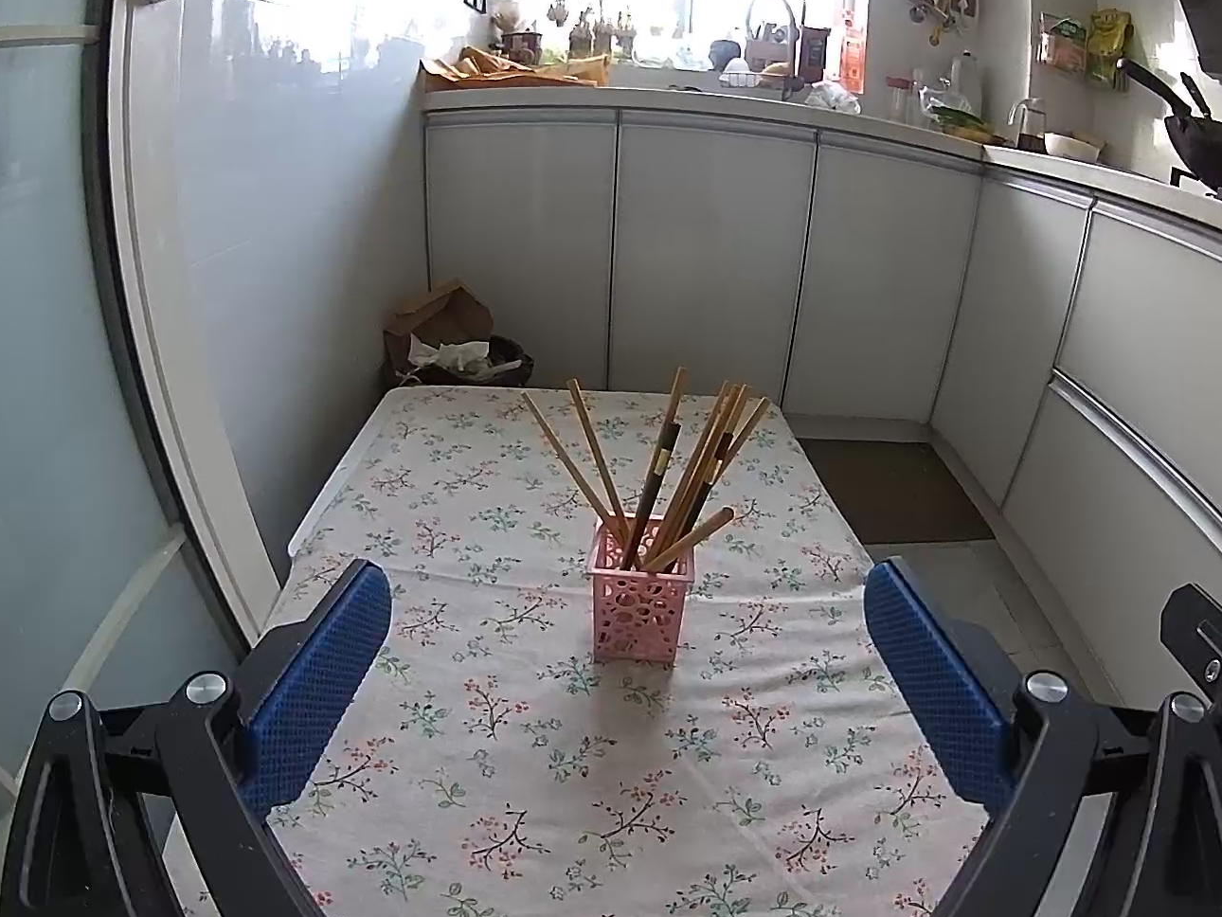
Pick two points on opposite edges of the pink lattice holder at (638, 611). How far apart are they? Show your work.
Actual size ≈ 6.6 cm
Edge pixels: (593, 591), (685, 596)
Size in pixels = √((685 - 593)² + (596 - 591)²) = 92 px
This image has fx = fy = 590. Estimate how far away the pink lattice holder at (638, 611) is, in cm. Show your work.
Depth = focal length · actual size / size in pixels = 590 · 6.6 / 92 = 42.3 cm
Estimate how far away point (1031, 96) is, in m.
1.122
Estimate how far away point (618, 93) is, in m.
1.000
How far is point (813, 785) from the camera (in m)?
0.332
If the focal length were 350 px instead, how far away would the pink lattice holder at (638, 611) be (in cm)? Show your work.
Depth = focal length · actual size / size in pixels = 350 · 6.6 / 92 = 25.1 cm
